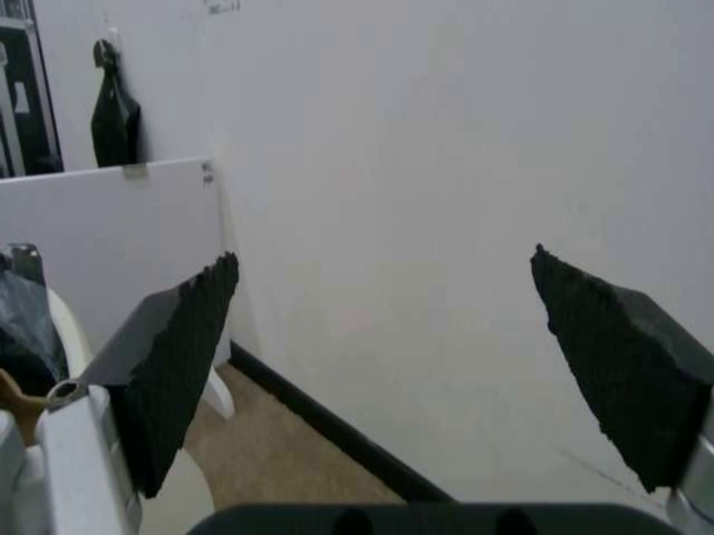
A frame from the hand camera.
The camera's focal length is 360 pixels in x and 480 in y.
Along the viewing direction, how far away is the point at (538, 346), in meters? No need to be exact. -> 0.47 m
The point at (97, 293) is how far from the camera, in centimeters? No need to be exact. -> 67 cm
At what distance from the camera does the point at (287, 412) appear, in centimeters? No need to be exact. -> 82 cm
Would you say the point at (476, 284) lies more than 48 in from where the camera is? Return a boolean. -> False
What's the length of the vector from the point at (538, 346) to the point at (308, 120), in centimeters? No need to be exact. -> 46 cm
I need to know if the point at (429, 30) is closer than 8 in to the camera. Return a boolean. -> False
